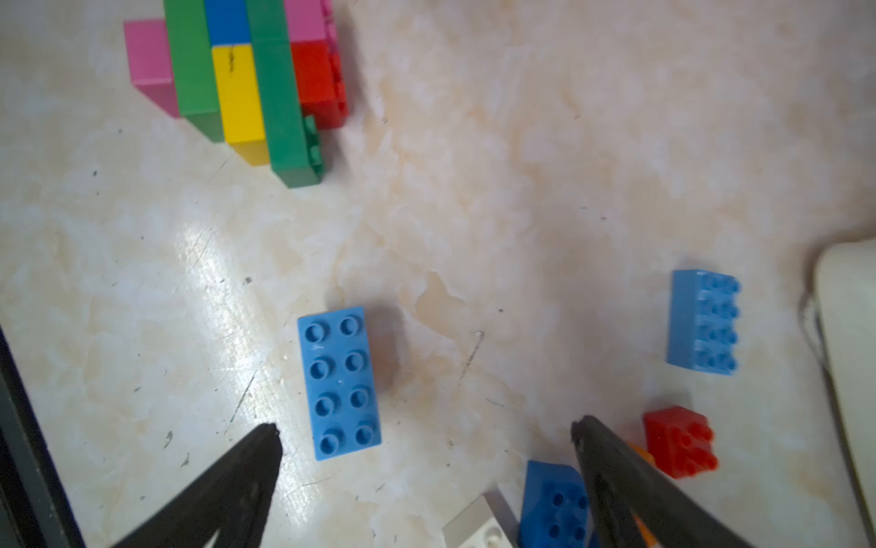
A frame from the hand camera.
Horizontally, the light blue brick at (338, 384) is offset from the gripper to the left.
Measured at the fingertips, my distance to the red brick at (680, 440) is 20 centimetres.
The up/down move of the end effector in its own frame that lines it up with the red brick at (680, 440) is 9 centimetres down.
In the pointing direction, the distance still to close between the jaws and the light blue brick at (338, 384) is 5 centimetres.
